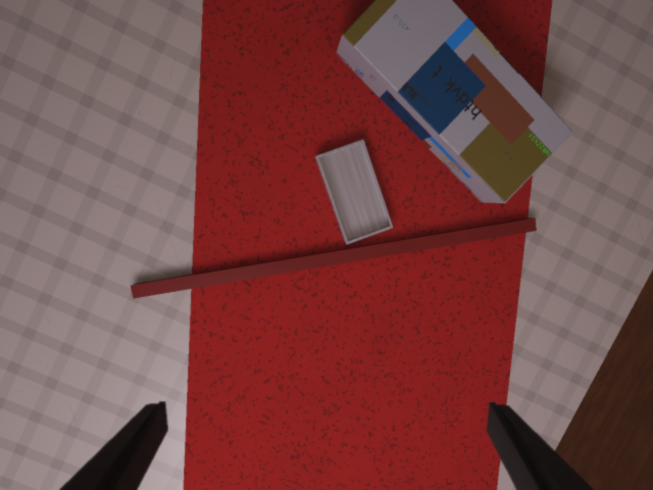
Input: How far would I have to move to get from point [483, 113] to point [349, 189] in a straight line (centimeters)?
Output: 10
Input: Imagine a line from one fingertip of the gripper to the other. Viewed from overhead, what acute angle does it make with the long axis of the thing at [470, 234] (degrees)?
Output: 9
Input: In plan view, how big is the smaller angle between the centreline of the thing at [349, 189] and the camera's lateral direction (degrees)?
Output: 70
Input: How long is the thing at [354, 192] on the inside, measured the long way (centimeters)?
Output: 6
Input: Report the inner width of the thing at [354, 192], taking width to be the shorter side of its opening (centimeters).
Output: 3
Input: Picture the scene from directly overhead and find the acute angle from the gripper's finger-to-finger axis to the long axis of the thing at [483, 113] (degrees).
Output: 44
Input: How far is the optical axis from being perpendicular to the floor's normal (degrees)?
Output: 82
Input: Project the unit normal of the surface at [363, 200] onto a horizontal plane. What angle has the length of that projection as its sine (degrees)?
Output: 0
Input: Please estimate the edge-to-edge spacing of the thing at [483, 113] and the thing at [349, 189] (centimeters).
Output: 3
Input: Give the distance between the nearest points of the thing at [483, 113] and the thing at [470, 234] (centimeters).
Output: 2
